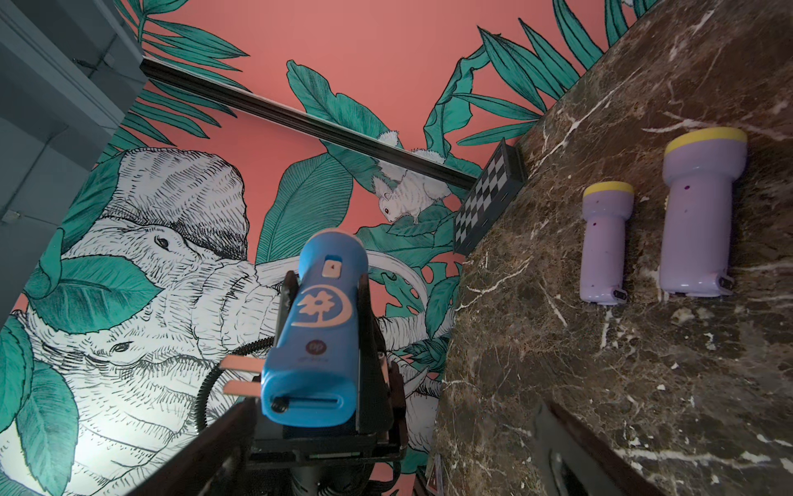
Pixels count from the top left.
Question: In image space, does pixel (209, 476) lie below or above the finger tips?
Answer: Below

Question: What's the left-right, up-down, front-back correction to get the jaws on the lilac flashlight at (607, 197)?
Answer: Right 0.226 m; up 0.007 m; forward 0.229 m

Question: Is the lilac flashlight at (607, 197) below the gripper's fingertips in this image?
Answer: No

